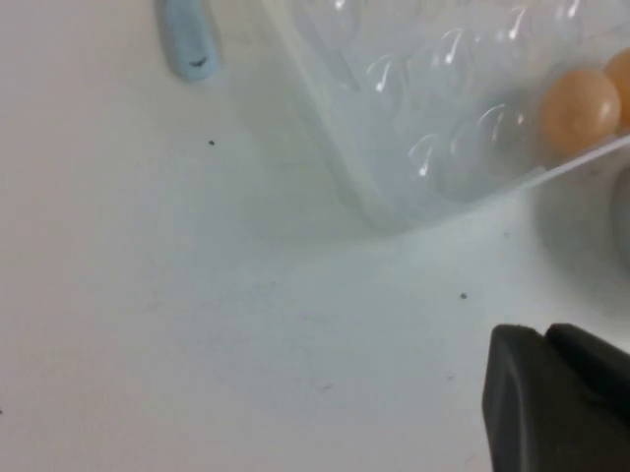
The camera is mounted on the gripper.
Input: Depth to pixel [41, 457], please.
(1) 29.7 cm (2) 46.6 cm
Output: (1) 29.7 cm
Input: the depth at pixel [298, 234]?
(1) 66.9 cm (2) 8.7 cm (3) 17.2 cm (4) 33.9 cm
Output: (4) 33.9 cm
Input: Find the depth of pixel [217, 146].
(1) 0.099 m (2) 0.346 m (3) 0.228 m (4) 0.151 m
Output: (2) 0.346 m
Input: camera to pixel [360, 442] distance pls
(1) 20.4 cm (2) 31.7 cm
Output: (2) 31.7 cm
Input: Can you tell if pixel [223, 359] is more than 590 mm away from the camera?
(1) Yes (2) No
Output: (2) No
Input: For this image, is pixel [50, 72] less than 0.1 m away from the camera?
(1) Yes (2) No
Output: (2) No
